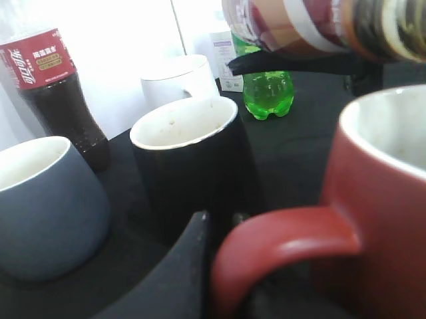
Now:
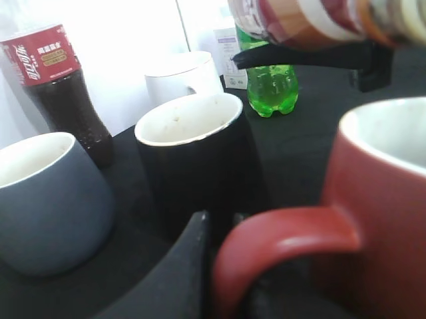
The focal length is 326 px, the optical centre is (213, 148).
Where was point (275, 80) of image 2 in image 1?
[271, 83]
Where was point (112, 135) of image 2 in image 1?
[108, 139]
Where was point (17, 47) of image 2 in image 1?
[12, 51]
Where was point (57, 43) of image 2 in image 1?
[52, 47]
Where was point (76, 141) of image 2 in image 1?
[71, 145]
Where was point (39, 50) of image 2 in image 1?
[34, 54]
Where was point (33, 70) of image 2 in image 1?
[28, 74]
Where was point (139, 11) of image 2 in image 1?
[135, 15]
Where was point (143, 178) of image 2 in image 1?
[139, 181]
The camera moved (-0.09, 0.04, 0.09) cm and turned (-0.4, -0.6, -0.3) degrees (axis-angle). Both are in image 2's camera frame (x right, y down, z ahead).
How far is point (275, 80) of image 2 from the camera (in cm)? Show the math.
Match in image 1: (271, 83)
Lens distortion: small
With the camera's turn undone = (271, 83) rotated by (0.4, 0.6, 0.3) degrees = (275, 81)
Shift in y = 81 − 80 = 1 px, too small to triangulate
Depth by eye ≈ 36.4 cm
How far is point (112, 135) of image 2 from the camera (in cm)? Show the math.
Match in image 1: (108, 139)
Lens distortion: small
With the camera's turn undone = (108, 139) rotated by (0.4, 0.6, 0.3) degrees = (112, 136)
Shift in y = 136 − 135 = 1 px, too small to triangulate
Depth by eye ≈ 43.5 cm
